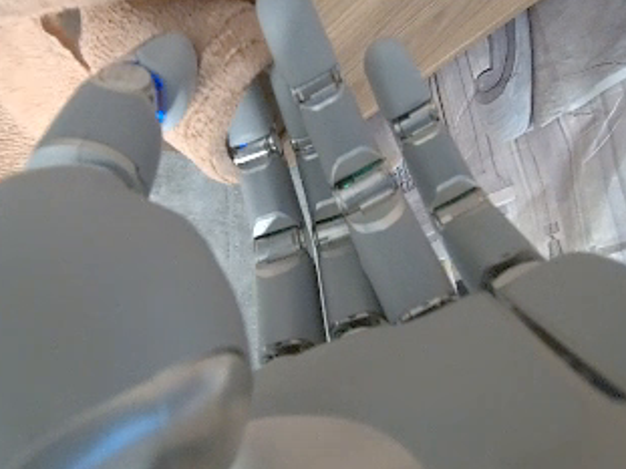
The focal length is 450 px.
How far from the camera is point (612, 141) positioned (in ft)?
1.539

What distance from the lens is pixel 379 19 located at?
53.8 cm

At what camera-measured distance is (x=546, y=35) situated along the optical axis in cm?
53.9

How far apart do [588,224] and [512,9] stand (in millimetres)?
252

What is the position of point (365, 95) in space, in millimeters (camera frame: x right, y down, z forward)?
(82, -204, 709)

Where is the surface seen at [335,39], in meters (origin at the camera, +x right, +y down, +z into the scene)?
(0.027, -0.230, 0.565)

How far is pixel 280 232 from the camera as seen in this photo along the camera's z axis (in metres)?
0.130

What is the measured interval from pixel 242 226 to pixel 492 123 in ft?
1.648

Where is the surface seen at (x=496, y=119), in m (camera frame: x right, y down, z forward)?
(0.243, -0.141, 0.601)

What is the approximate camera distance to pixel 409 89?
0.433 feet

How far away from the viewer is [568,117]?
20.42 inches

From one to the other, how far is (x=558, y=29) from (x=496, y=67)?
8.7 cm

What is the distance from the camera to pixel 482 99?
2.032 feet

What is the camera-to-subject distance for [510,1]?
0.526 metres

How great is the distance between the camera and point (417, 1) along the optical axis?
1.683 ft
